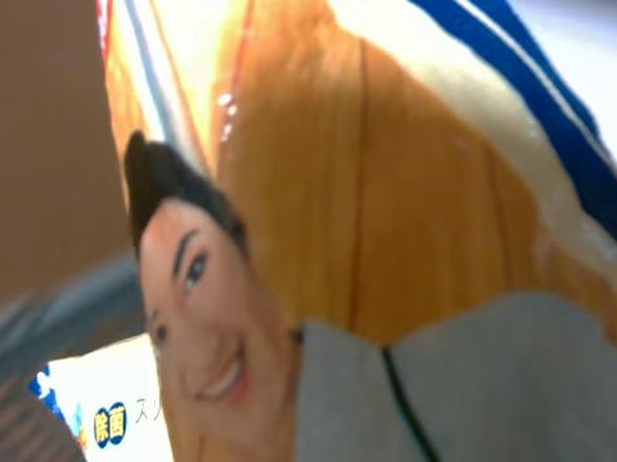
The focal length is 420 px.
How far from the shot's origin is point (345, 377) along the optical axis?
60mm

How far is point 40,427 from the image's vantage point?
282mm

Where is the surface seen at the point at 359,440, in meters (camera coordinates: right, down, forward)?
(0.007, 0.030, 0.059)

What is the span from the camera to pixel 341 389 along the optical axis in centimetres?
6.0

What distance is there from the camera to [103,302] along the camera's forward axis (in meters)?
0.27

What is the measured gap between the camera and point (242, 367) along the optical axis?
63 millimetres

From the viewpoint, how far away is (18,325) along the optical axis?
9.34 inches

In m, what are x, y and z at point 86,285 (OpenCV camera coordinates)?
(-0.145, 0.036, 0.267)

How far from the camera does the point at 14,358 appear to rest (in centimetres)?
23.9

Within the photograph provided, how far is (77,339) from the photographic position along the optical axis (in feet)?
0.87

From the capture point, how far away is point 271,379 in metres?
0.06
